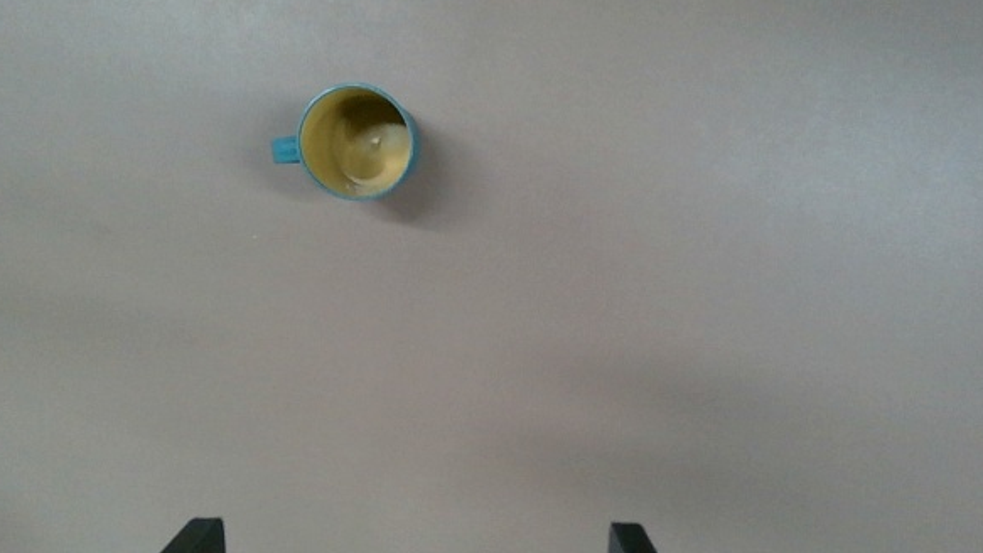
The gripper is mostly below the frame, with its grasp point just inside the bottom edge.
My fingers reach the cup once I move 3.2 inches left, 5.8 inches up and 16.3 inches forward.
